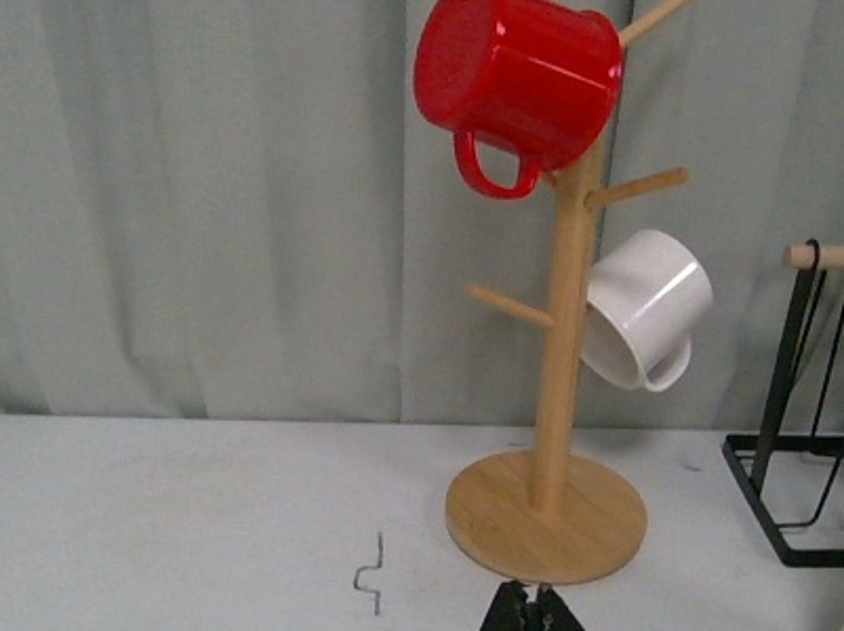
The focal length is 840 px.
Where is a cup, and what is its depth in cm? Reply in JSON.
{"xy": [514, 68], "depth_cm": 34.7}
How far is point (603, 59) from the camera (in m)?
0.362
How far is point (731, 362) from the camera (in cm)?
59.2
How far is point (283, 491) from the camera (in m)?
0.561
